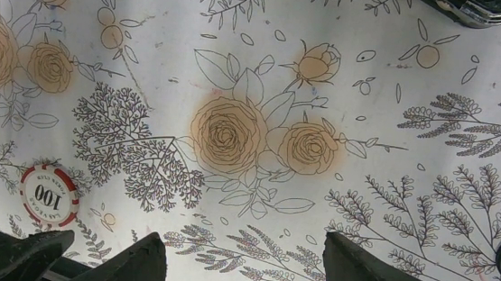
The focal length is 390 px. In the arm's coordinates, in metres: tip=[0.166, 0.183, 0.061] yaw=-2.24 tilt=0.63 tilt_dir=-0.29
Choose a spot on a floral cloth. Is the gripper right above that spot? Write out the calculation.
Floral cloth: pixel (265, 113)
Where the gripper would land: (274, 197)
Error right in the picture ≈ -0.004 m
Error up in the picture ≈ 0.043 m
Picture right, in the arm's axes = (cos(yaw), sin(yaw)) = (cos(-2.24), sin(-2.24)) = (-0.620, -0.784)
Picture up, in the arm's axes = (-sin(yaw), cos(yaw)) = (0.784, -0.620)
Move = error right × picture right + error up × picture up = -0.004 × (-0.620, -0.784) + 0.043 × (0.784, -0.620) = (0.036, -0.024) m
New position = tip + move = (0.166, 0.183) + (0.036, -0.024) = (0.202, 0.159) m
Distance to move = √(0.036² + (-0.024)²) = 0.043 m
Lined up (within 0.02 m)? 0.043 ≥ 0.02, so no
